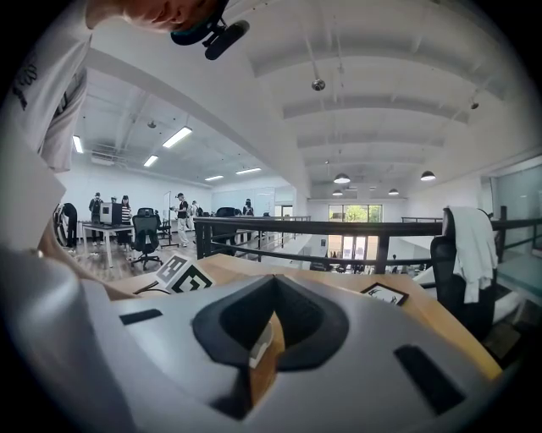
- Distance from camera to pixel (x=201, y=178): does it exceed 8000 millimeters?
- Nope.
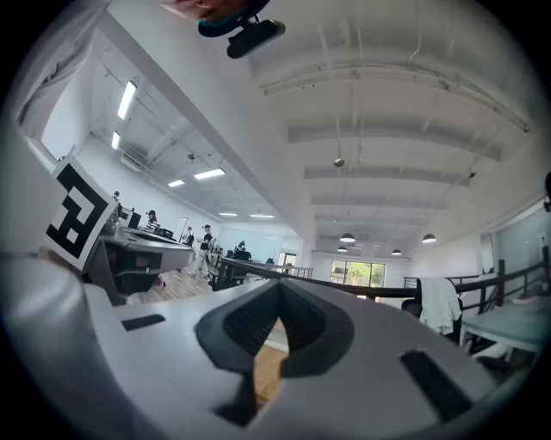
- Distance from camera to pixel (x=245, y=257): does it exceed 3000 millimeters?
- Nope.
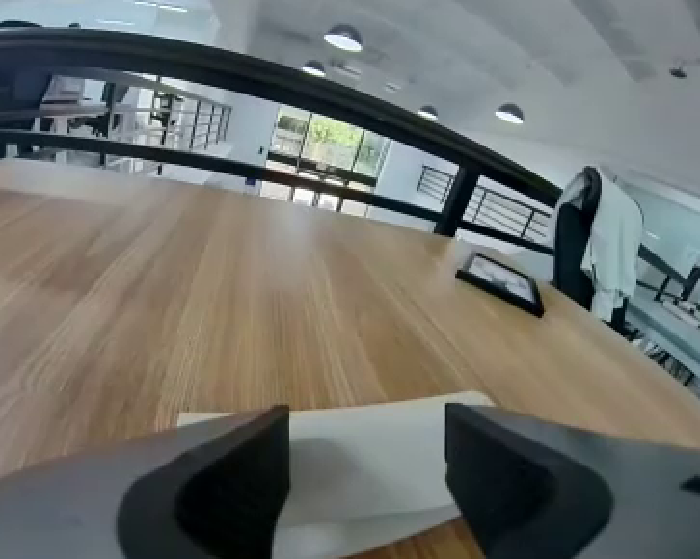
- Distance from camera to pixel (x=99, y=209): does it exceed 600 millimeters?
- Nope.
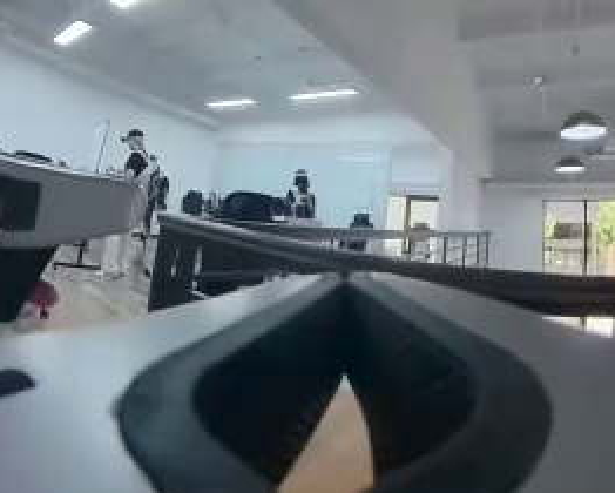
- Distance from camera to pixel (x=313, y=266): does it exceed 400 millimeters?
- Yep.
